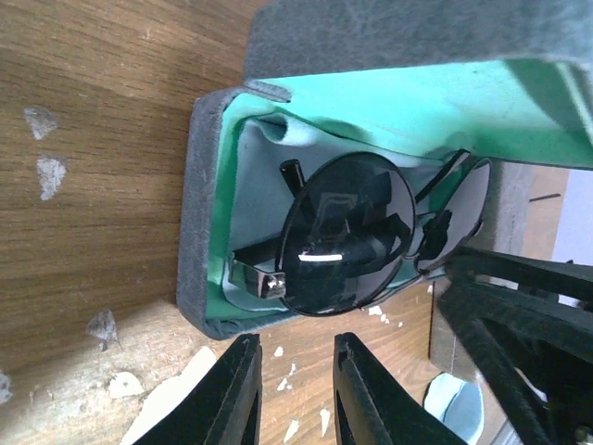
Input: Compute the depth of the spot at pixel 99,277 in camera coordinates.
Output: 8.8 centimetres.
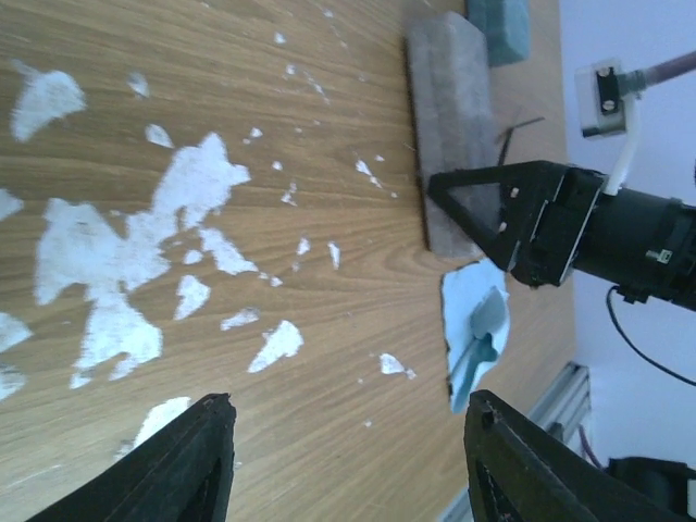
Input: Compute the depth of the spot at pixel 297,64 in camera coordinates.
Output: 21.6 centimetres.
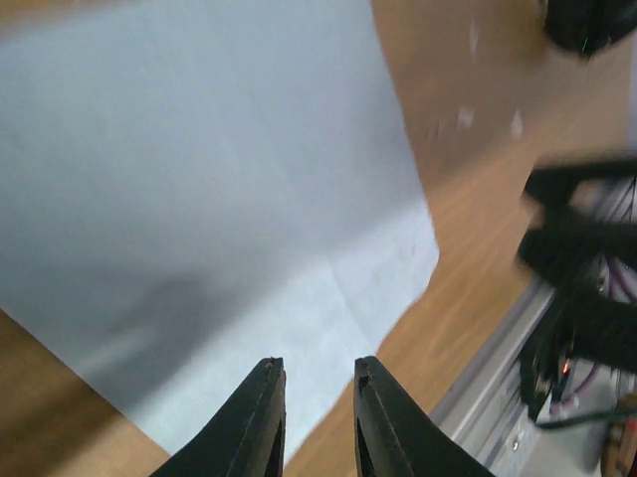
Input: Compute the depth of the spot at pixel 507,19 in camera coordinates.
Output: 20.8 centimetres.
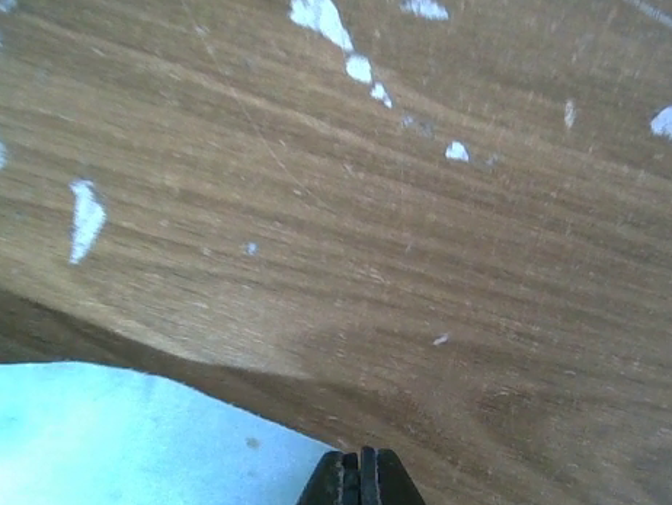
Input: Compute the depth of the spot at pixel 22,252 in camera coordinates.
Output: 11.3 centimetres.
